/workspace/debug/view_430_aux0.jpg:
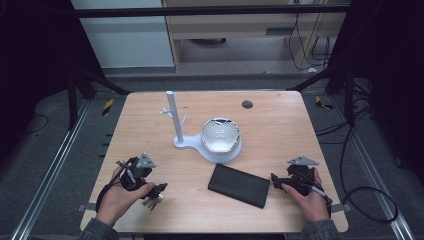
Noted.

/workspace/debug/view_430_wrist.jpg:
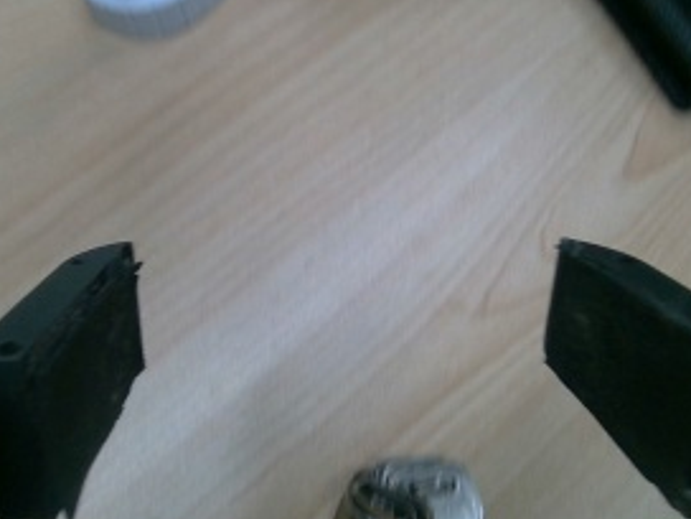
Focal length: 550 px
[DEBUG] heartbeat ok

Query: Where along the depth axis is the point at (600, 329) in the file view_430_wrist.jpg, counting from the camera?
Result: ~9.0 cm
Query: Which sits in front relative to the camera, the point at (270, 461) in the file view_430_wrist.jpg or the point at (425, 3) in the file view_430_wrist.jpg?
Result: the point at (270, 461) in the file view_430_wrist.jpg
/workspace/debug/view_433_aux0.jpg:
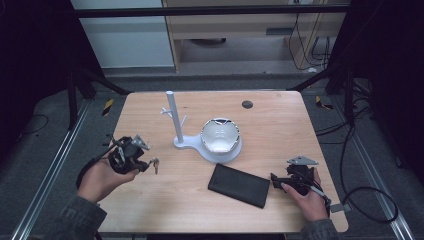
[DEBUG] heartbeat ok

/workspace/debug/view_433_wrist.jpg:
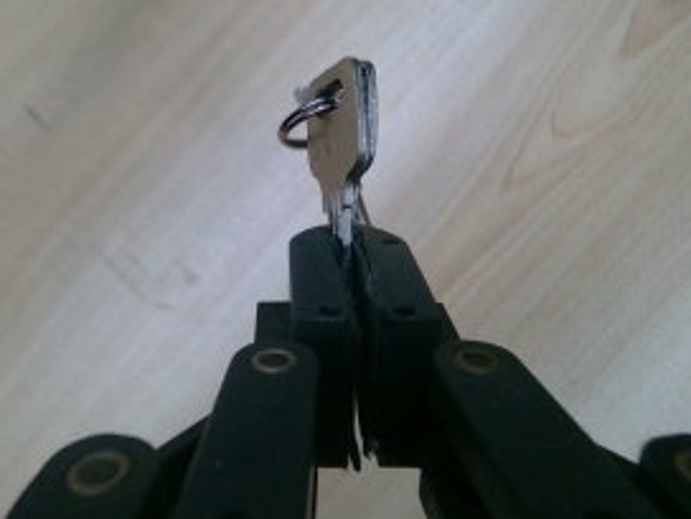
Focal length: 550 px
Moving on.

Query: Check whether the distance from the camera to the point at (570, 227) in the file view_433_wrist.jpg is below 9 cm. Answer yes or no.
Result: no
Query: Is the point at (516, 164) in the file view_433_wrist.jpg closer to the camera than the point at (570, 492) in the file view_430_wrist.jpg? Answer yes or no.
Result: no
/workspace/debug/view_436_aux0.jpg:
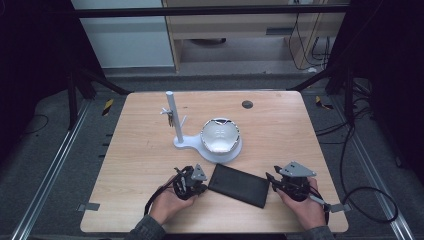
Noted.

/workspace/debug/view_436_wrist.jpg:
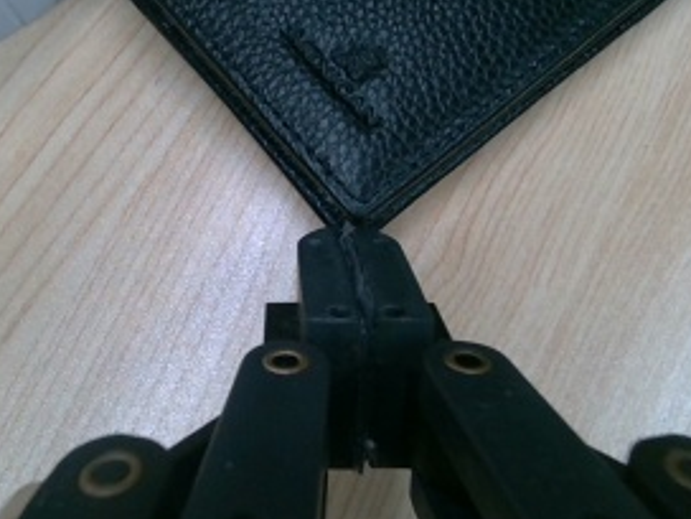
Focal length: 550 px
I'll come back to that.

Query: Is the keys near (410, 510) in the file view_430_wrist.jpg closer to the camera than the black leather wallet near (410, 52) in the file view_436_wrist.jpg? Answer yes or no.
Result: no
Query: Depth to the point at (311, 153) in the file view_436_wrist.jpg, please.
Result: ~10.6 cm
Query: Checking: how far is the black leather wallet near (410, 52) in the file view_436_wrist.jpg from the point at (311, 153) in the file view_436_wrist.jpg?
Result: ~3.0 cm
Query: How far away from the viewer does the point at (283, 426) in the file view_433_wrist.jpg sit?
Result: ~6.1 cm
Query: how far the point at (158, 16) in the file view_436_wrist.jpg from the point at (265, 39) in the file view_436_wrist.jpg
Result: ~3.0 cm
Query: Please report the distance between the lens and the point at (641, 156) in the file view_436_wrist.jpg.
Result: ~12.7 cm
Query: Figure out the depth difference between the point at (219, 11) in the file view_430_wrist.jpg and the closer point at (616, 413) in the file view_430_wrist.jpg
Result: ~12.9 cm
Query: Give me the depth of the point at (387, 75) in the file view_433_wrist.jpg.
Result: ~22.8 cm
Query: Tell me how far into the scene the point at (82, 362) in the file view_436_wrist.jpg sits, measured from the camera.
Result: ~10.6 cm
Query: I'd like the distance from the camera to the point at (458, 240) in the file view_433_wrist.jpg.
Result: ~22.5 cm
